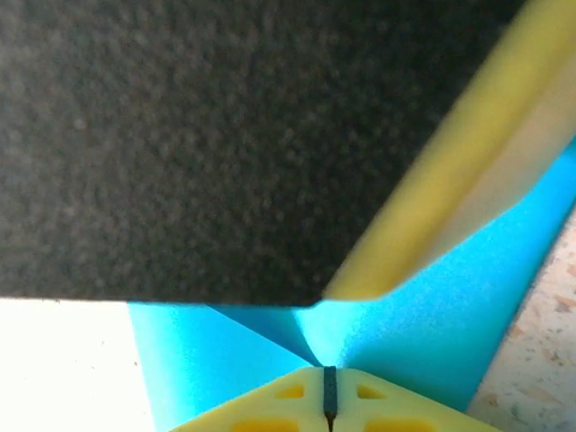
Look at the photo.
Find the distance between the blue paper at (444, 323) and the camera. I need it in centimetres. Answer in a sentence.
The distance between the lens and the blue paper at (444, 323) is 8.1 cm.
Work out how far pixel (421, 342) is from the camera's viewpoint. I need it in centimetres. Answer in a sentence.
In camera coordinates, pixel (421, 342) has a depth of 8.4 cm.
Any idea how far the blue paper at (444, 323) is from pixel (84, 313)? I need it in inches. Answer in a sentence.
The estimated distance from pixel (84, 313) to the blue paper at (444, 323) is 5.1 in.
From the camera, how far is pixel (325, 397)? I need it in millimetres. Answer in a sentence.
The camera is separated from pixel (325, 397) by 75 mm.
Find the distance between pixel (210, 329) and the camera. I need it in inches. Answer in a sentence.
Pixel (210, 329) appears at a camera distance of 4.6 in.
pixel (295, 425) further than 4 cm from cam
yes
